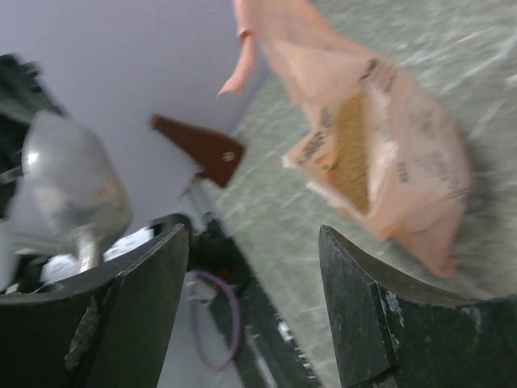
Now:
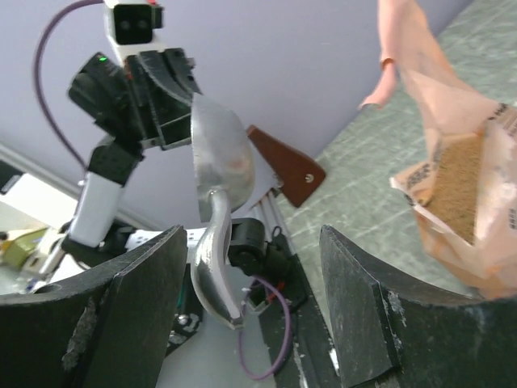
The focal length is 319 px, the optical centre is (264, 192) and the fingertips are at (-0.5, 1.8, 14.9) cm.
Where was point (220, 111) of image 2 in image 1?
[65, 136]
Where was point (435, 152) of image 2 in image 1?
[320, 120]
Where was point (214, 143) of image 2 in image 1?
[61, 179]
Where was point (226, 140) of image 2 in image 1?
[76, 171]
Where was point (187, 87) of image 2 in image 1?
[33, 103]
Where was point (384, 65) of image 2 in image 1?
[243, 40]
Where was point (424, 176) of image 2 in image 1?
[320, 144]
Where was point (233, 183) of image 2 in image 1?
[102, 214]
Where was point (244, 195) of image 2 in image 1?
[123, 218]
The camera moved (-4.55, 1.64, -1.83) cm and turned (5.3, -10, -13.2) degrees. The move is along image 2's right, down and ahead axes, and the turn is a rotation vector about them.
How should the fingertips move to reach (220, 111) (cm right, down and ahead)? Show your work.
Match in image 1: (65, 136)
Lens distortion: small
Corrected for the turn = (65, 136) rotated by (-5.3, 10, 13.2) degrees = (150, 136)
Shift in x = 150 - 220 = -70 px
Pixels from centre = 150 - 264 = -114 px
Depth = (focal length · move right - pixels from centre · move ahead) / shift = (319 · (-4.55) - (-114) · (-1.83)) / (-70) = (-1451.45 - 208.62) / (-70) = -1660.07 / (-70) = 23.7 cm
Right of the camera = (x - centre x) · depth / focal length = (220 - 264) · 23.7 / 319 = -3.3 cm
Down from the camera = (y - centre y) · depth / focal length = (111 - 192) · 23.7 / 319 = -6.0 cm
From the fingertips = (right, down, depth) - fingertips = (-3.3, -6.0, 23.7) - (-0.5, 1.8, 14.9) = (-2.8, -7.8, 8.8) cm
Would the fingertips close on that exact spot? no
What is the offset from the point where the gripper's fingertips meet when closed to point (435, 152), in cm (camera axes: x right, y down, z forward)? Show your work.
Match in image 1: (320, 120)
Lens distortion: small
Corrected for the turn = (320, 120) rotated by (-5.3, 10, 13.2) degrees = (391, 169)
Shift in x = 391 - 435 = -44 px
Pixels from centre = 391 - 264 = 127 px
Depth = (focal length · move right - pixels from centre · move ahead) / shift = (319 · (-4.55) - 127 · (-1.83)) / (-44) = (-1451.45 - (-232.41)) / (-44) = -1219.04 / (-44) = 27.7 cm
Right of the camera ≈ 15.0 cm
Down from the camera ≈ -3.5 cm
From the fingertips = (right, down, depth) - fingertips = (15.0, -3.5, 27.7) - (-0.5, 1.8, 14.9) = (15.5, -5.3, 12.8) cm
Would the fingertips close on that exact spot? no
